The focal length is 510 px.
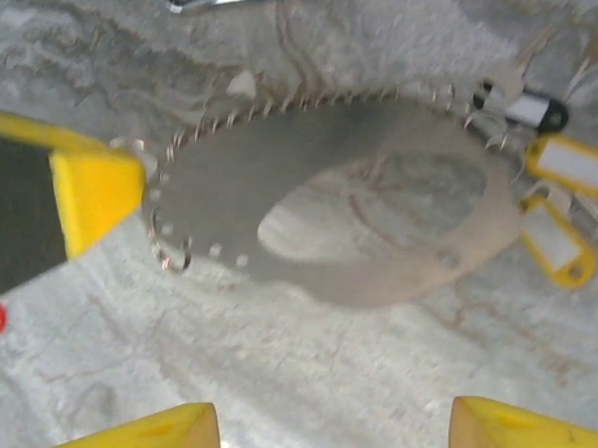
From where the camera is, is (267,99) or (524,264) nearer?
(524,264)

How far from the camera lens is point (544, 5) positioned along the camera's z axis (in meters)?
0.263

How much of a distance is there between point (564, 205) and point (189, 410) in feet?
0.708

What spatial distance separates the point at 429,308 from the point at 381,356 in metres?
0.035

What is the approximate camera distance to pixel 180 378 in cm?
29.7

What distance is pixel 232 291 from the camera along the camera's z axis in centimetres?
29.6

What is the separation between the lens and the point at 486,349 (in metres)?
0.238

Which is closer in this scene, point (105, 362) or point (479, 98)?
point (479, 98)

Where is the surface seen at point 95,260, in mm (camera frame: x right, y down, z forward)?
(-132, 24, 338)

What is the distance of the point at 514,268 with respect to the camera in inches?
9.50

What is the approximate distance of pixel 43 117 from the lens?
1.259 feet

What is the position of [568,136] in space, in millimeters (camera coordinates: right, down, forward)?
(134, -43, 244)

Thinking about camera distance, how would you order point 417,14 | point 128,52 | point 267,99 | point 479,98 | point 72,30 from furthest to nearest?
point 72,30 > point 128,52 > point 267,99 > point 417,14 > point 479,98

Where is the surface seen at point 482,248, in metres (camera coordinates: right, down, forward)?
(0.092, 0.012, 0.249)

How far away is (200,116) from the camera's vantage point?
33.1 centimetres

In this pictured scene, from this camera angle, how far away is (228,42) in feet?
1.099

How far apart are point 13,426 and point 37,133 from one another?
0.250 metres

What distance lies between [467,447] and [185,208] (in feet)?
0.439

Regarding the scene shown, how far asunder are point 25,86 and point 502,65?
344mm

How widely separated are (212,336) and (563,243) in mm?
194

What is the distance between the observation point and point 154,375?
303mm

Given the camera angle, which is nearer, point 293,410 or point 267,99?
point 293,410

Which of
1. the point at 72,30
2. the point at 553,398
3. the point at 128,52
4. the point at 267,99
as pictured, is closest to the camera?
the point at 553,398
